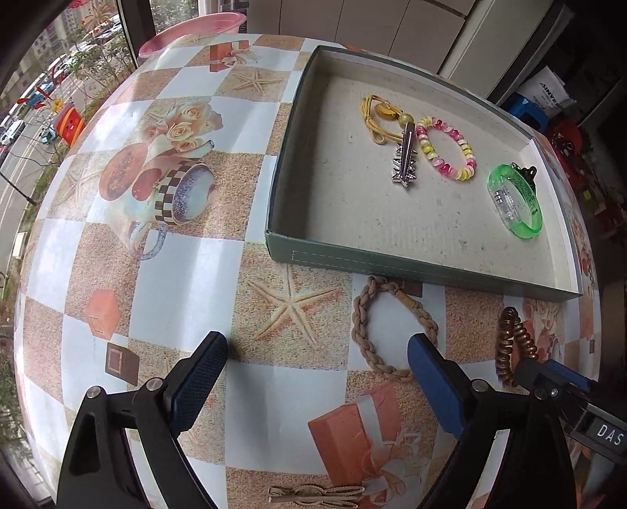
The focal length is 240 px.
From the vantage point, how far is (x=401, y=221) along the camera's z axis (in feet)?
0.480

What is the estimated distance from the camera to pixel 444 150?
0.173m

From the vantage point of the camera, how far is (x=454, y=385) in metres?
0.067

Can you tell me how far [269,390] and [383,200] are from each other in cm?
13.2

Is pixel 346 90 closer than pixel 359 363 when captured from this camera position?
No

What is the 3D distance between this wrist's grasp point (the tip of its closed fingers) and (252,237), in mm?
63

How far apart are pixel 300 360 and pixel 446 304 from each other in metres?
0.096

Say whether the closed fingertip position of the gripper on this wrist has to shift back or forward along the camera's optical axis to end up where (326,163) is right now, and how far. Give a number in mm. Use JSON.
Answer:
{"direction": "forward", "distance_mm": 21}

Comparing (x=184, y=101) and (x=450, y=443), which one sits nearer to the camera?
(x=450, y=443)

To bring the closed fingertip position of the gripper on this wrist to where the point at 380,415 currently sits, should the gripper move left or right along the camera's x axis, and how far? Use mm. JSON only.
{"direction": "right", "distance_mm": 36}

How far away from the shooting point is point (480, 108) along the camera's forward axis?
18.2 centimetres

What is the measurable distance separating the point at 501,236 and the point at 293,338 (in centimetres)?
18.1

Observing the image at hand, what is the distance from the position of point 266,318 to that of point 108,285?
103mm

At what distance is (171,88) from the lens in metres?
0.155

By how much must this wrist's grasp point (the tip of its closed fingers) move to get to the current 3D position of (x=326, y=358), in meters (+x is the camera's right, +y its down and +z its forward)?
(0.005, 0.012, -0.010)

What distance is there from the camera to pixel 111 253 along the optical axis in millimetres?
112

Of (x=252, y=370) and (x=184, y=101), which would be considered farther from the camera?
(x=184, y=101)

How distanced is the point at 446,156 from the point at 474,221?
6.3 centimetres

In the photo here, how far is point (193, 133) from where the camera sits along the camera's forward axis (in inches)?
5.73

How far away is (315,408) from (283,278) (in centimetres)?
7.3

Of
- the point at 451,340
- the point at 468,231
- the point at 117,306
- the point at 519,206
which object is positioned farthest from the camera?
the point at 519,206

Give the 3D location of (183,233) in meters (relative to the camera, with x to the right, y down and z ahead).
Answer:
(-0.078, -0.020, 0.127)

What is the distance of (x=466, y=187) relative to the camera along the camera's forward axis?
6.46 inches

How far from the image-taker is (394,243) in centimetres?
14.2

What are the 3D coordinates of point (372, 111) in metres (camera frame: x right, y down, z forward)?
(0.049, -0.136, 0.175)

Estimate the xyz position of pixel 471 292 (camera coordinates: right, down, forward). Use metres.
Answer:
(0.108, 0.017, 0.143)

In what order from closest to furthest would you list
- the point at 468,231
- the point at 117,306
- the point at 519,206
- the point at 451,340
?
the point at 117,306 → the point at 451,340 → the point at 468,231 → the point at 519,206
